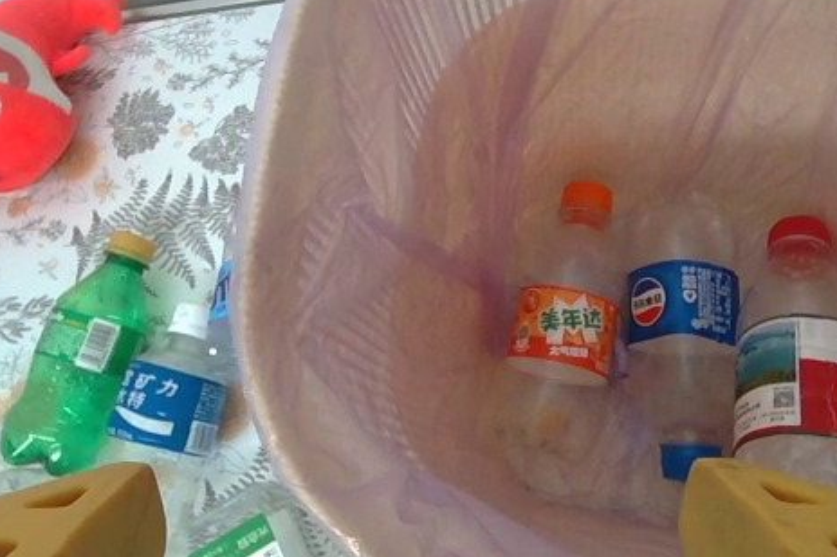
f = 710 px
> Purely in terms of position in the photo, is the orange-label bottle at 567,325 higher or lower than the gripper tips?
Higher.
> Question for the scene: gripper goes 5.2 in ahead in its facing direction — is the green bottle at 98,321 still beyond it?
Yes.
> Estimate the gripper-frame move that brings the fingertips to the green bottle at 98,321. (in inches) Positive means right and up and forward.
[-8.0, -6.9, 12.2]
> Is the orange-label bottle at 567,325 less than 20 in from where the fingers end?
Yes.
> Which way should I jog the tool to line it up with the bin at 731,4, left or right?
right
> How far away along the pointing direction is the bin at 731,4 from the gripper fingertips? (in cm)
22.9
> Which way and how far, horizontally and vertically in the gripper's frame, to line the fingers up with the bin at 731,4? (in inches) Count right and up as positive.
[5.0, 1.2]
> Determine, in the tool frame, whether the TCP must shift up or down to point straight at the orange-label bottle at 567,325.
down
